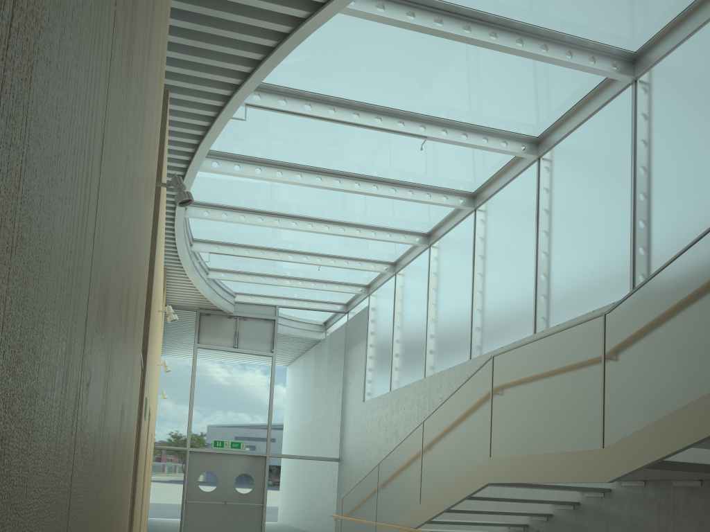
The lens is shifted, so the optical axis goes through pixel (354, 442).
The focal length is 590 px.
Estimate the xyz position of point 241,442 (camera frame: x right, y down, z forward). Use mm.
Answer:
(-2867, 3, 14899)

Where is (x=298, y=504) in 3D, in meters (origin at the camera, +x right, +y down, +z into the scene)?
(-1.47, 1.63, 15.31)

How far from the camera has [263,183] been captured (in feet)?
30.2

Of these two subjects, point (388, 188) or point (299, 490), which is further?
point (299, 490)

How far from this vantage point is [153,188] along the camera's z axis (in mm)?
2992

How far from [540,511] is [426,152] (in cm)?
521

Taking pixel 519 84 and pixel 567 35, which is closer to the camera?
pixel 567 35

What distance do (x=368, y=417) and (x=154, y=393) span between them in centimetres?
582

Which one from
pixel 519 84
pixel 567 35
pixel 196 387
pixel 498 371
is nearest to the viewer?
pixel 498 371

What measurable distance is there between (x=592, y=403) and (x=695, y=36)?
4157 millimetres

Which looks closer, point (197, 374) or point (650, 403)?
point (650, 403)

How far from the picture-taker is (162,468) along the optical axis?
563 inches

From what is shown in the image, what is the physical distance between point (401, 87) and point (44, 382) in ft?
24.4

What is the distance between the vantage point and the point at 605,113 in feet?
22.4

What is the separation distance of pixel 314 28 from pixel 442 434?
161 inches

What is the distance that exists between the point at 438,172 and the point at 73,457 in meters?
9.09

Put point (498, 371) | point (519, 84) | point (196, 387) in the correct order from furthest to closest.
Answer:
point (196, 387), point (519, 84), point (498, 371)

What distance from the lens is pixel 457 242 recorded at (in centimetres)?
1016

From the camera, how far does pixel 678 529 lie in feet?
17.7

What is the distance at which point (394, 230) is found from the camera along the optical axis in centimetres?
1101

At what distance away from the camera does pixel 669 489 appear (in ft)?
18.2

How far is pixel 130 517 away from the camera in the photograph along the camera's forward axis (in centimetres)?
402

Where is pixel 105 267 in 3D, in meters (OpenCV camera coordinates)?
(-0.50, -0.35, 1.17)
